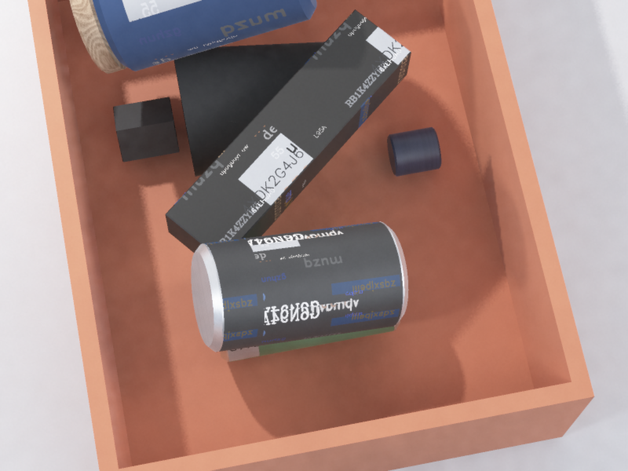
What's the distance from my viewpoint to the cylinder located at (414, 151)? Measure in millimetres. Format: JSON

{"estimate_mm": 1080}

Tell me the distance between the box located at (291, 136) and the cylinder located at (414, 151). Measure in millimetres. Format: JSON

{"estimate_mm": 122}

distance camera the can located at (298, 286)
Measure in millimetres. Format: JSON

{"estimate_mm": 917}

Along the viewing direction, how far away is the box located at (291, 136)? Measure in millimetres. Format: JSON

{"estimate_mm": 992}

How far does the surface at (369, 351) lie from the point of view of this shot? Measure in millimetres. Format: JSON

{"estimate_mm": 1063}

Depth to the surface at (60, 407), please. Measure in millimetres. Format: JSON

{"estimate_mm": 1051}

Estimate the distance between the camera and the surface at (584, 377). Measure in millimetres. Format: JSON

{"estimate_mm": 938}

